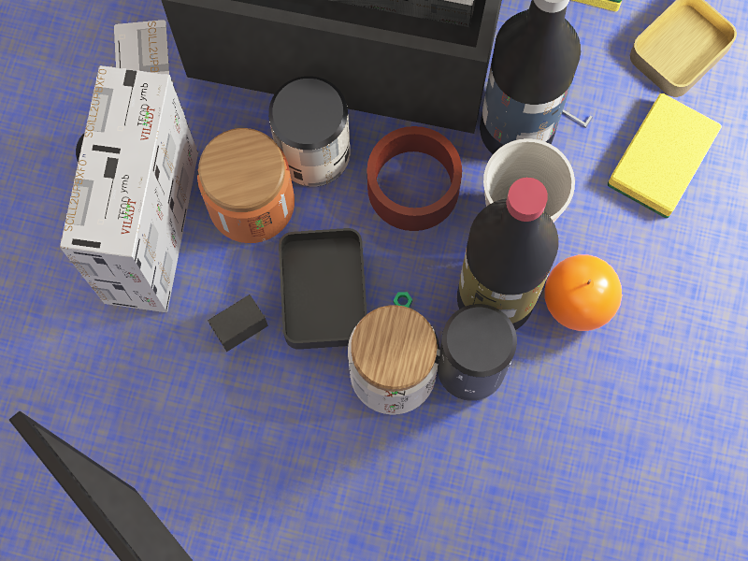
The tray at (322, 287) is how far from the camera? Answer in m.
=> Approximately 1.3 meters
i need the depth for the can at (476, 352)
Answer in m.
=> Approximately 1.2 meters
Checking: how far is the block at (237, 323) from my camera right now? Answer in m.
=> Approximately 1.3 meters
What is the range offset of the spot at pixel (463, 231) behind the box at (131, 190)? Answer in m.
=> Approximately 0.2 meters
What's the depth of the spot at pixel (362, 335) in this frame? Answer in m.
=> Approximately 1.2 meters
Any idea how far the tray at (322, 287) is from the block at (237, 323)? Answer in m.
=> Approximately 0.1 meters
